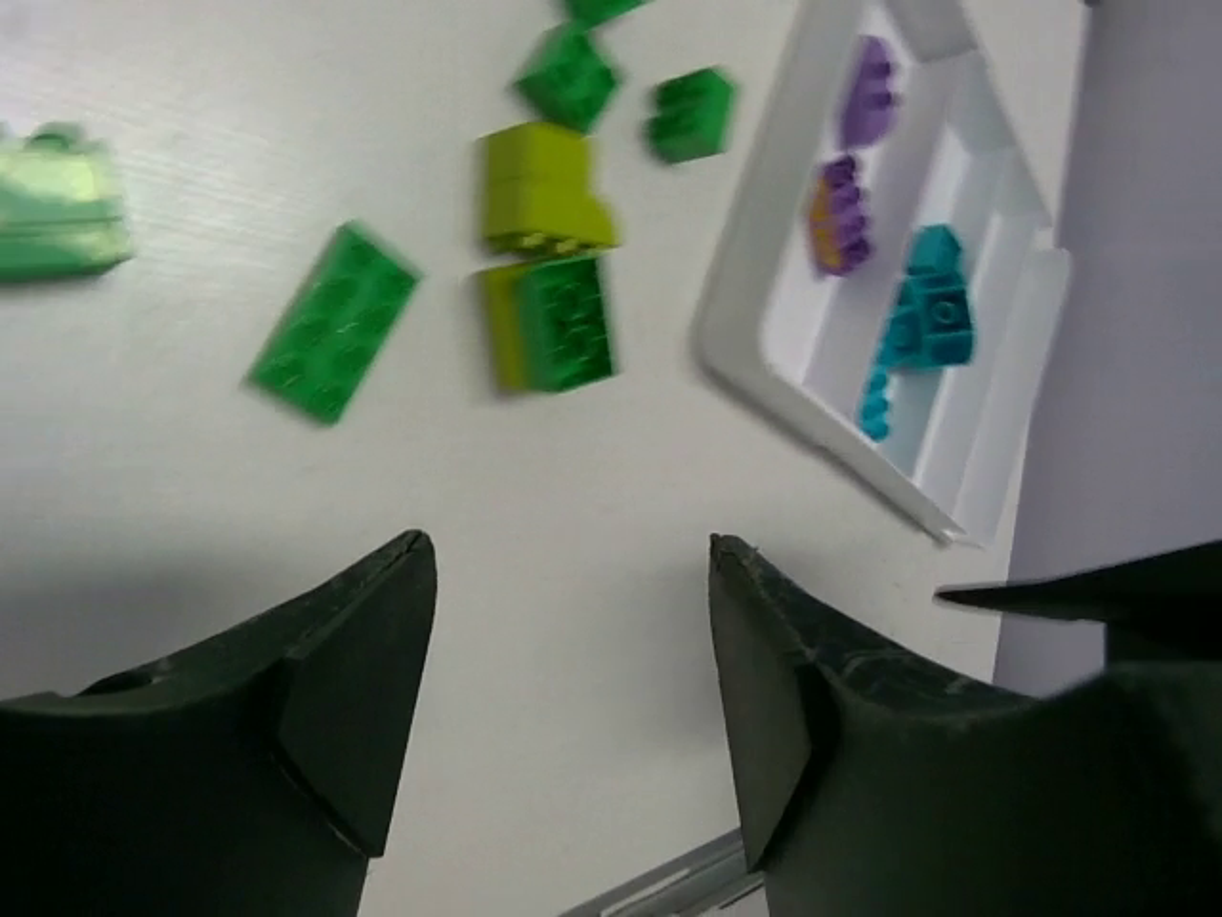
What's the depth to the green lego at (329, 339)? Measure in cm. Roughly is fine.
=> 25 centimeters
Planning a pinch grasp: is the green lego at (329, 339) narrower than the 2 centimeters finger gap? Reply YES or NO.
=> NO
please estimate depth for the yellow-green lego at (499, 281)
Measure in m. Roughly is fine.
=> 0.29 meters
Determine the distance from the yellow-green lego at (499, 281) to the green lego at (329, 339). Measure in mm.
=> 69 millimeters
